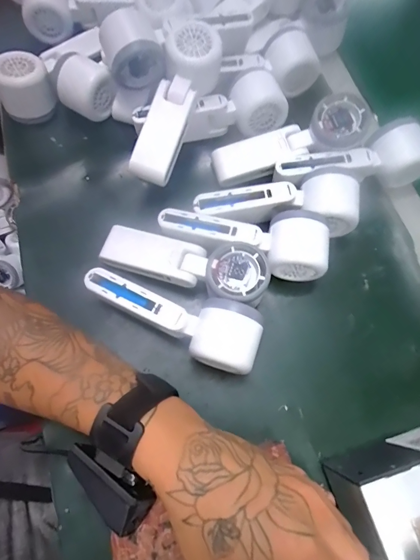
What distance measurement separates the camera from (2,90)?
1.236 ft

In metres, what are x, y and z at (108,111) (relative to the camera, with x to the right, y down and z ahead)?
(-0.122, -0.202, 0.413)

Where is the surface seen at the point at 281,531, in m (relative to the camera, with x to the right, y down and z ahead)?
(0.040, 0.141, 0.193)

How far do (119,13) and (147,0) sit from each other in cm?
6.2

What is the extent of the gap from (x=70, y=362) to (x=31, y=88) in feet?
0.994

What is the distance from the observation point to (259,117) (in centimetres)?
37.7

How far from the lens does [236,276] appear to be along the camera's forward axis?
31.3 cm

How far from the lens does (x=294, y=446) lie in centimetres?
30.9

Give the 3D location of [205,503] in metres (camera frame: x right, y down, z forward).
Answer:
(-0.003, 0.133, 0.206)

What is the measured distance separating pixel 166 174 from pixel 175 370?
0.195 m

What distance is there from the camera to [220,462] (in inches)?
8.65

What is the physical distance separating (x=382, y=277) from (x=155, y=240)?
23.8 cm

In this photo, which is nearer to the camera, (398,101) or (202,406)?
(202,406)

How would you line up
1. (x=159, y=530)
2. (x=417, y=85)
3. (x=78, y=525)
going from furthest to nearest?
(x=417, y=85), (x=78, y=525), (x=159, y=530)

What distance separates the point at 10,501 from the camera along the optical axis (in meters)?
0.377

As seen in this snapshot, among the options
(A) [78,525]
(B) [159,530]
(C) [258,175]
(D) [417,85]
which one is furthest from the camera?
(D) [417,85]

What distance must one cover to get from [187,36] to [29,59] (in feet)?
0.569

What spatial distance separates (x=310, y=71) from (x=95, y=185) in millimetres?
284

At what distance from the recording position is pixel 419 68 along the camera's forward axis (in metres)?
1.071

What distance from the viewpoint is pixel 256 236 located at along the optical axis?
33.2cm

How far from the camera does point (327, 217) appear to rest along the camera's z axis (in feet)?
1.104

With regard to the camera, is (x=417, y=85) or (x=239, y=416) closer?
(x=239, y=416)

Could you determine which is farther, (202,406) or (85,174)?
(85,174)
